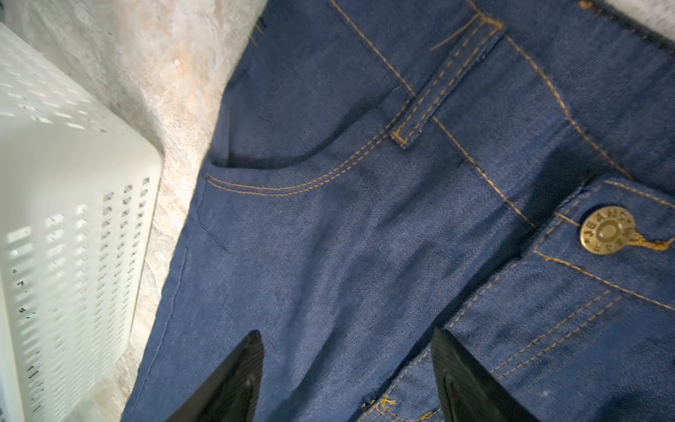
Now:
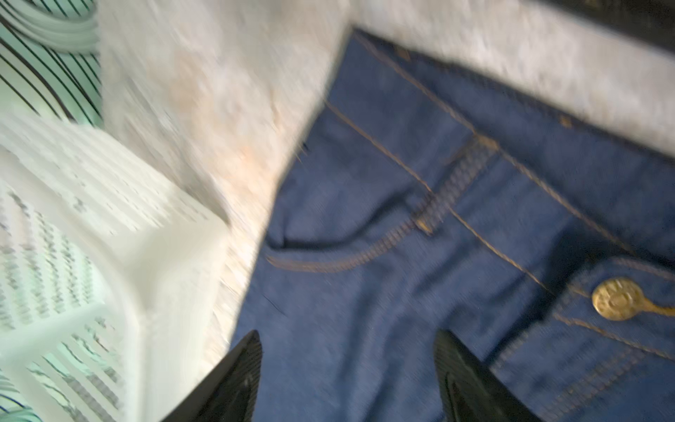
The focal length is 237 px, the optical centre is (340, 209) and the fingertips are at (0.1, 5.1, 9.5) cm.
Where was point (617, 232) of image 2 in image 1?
[616, 154]
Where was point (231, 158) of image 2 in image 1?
[163, 64]
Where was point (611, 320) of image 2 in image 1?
[594, 253]
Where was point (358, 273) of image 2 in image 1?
[316, 198]
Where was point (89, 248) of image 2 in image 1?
out of view
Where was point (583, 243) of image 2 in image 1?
[577, 164]
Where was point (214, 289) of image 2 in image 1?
[145, 233]
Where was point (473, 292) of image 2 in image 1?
[444, 225]
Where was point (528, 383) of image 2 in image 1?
[491, 333]
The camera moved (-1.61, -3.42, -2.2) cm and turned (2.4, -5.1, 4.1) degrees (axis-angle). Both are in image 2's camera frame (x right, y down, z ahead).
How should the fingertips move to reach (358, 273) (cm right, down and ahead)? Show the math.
In image 1: (316, 198)
Lens distortion: small, but non-square pixels can throw off triangulation
Estimated depth ≈ 17.7 cm
Right of the camera ≈ 1.4 cm
Down from the camera ≈ 4.4 cm
Offset = (right, down, depth) - fingertips = (1.4, 4.4, 17.7) - (0.1, 5.1, 9.5) = (1.3, -0.7, 8.2) cm
Between the fingers? no
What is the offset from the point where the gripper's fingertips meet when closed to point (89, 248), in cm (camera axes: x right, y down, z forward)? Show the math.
In image 1: out of view, so can't triangulate
Estimated depth ≈ 12.4 cm
Right of the camera ≈ -13.2 cm
Down from the camera ≈ 1.9 cm
Offset = (right, down, depth) - fingertips = (-13.2, 1.9, 12.4) - (0.1, 5.1, 9.5) = (-13.3, -3.2, 2.9) cm
Between the fingers? no
